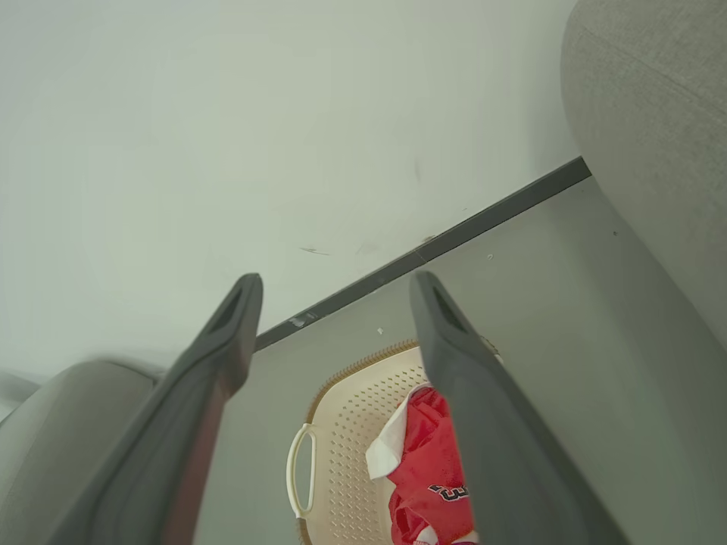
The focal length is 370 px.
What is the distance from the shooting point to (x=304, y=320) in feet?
2.937

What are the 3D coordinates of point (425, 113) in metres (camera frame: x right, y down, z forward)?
(0.086, -0.223, 0.539)

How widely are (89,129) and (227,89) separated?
235mm

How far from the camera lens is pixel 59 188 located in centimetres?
59.4

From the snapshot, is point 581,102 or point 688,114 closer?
point 688,114

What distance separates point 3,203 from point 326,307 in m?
0.668

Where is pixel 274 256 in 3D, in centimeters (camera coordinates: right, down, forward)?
(-17.7, -3.2, 74.0)

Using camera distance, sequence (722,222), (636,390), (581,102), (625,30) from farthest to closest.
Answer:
1. (636,390)
2. (581,102)
3. (625,30)
4. (722,222)

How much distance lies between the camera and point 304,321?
896 mm

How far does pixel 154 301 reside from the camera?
2.740 ft

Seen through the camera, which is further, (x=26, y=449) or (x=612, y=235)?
(x=26, y=449)

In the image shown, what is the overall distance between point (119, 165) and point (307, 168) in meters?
0.310

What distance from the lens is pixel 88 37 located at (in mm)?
427

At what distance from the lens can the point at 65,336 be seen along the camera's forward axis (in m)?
0.943

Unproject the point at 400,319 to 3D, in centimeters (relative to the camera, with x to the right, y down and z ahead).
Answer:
(6.9, 8.7, 72.8)

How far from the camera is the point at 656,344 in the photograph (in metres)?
0.460

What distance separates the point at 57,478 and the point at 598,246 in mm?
1093

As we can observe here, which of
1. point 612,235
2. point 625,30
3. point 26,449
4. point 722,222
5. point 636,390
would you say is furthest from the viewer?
point 26,449

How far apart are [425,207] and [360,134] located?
18.1 centimetres

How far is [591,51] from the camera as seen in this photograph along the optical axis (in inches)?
12.25

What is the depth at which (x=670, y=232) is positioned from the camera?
28.5 centimetres

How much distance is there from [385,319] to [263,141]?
40.1 cm

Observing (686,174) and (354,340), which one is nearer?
(686,174)
